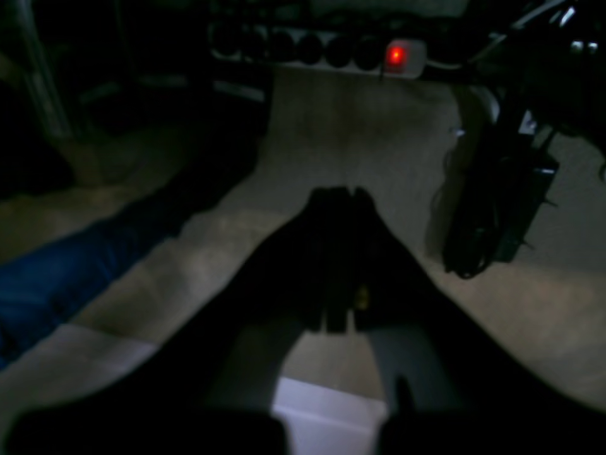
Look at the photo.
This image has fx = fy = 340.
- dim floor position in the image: (364, 138)
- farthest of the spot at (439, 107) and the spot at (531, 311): The spot at (531, 311)
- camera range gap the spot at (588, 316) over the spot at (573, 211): 8.5 centimetres
